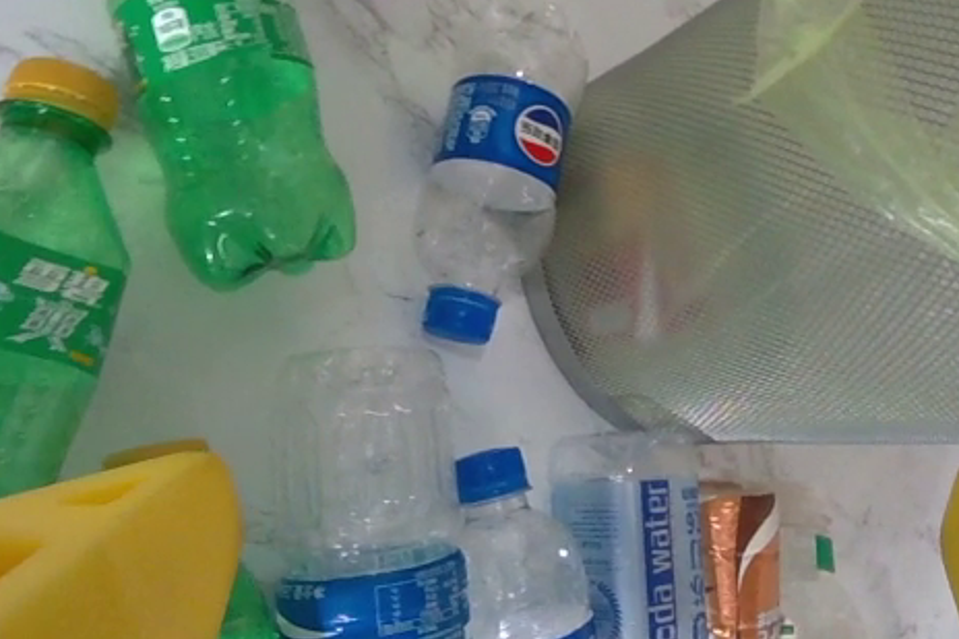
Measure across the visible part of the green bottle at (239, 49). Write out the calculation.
Real size ≈ 5.4 cm
Edge pixels: (139, 76), (301, 33)
Size in pixels = √((301 - 139)² + (76 - 33)²) = 168 px
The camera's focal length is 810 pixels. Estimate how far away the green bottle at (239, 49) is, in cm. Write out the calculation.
Distance from the camera = focal length × real size / size in pixels = 810 × 5.4 / 168 = 26.0 cm
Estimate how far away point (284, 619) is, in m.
0.257
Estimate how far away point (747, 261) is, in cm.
30.2
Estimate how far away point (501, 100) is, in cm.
35.1
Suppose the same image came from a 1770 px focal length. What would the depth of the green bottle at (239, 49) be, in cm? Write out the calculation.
Distance from the camera = focal length × real size / size in pixels = 1770 × 5.4 / 168 = 56.9 cm
